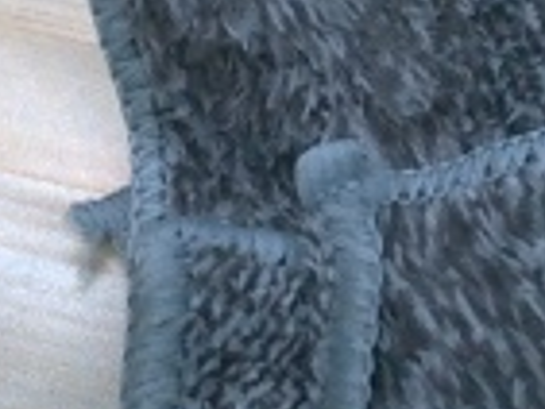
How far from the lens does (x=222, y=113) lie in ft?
0.306

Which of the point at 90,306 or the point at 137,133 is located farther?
the point at 90,306

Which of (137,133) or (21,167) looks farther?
(21,167)

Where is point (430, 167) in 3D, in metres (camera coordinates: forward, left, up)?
(0.098, -0.018, 0.004)

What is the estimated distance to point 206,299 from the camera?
8.0 centimetres

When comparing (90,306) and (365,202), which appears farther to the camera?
(90,306)

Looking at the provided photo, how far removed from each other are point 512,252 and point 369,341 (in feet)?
0.057

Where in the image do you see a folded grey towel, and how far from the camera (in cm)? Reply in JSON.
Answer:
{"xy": [531, 268], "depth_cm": 8.2}

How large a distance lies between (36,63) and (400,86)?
0.068m

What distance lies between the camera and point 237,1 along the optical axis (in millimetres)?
95

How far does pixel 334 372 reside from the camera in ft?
0.251

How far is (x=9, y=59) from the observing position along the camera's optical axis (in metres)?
0.141

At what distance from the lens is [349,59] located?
0.327ft

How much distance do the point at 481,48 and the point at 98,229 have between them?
5.8 cm

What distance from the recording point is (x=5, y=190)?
0.414ft

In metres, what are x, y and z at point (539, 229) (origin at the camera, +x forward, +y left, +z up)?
(0.084, -0.027, -0.003)

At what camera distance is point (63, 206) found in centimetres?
12.5
